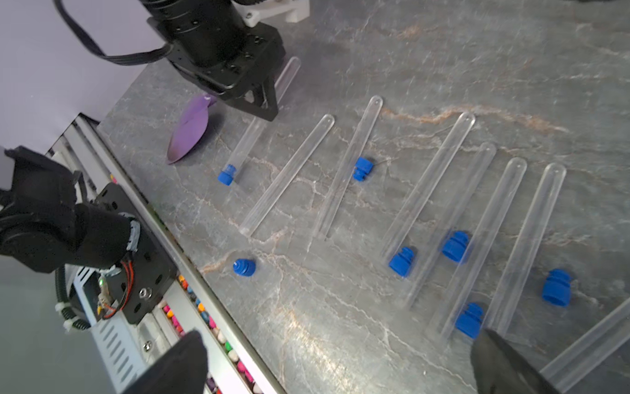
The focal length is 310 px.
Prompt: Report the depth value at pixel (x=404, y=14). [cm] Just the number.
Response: 34.8

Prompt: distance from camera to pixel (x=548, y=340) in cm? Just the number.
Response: 20.6

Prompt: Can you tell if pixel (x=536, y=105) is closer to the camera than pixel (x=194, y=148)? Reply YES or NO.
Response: YES

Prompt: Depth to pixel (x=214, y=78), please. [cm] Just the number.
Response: 25.4

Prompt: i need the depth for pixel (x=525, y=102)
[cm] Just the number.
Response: 25.9

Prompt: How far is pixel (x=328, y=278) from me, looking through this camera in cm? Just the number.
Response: 28.7

